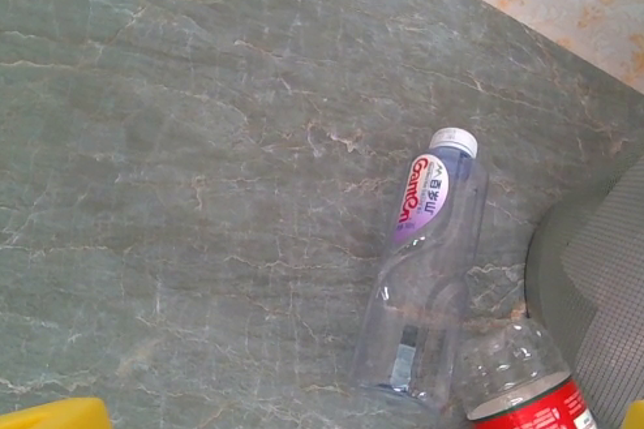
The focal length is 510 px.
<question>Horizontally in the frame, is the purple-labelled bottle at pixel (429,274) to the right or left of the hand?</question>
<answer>right</answer>
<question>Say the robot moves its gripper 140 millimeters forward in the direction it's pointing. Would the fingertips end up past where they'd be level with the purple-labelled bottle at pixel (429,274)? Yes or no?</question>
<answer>no</answer>
